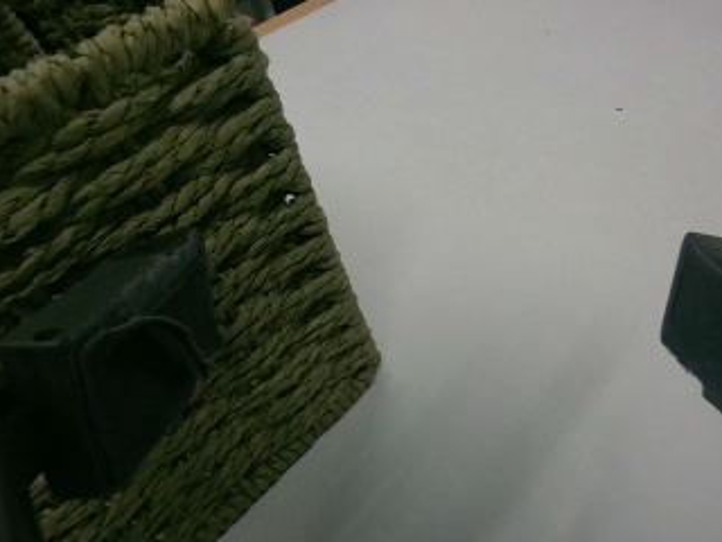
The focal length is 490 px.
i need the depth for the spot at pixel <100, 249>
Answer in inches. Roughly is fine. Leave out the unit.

3

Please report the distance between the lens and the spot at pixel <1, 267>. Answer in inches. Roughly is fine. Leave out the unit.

3

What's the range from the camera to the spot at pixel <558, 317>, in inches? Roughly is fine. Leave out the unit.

6

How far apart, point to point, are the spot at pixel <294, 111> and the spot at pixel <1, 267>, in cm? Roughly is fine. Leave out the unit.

26

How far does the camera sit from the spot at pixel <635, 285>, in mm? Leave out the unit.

165

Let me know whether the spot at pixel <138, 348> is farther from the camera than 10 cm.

no

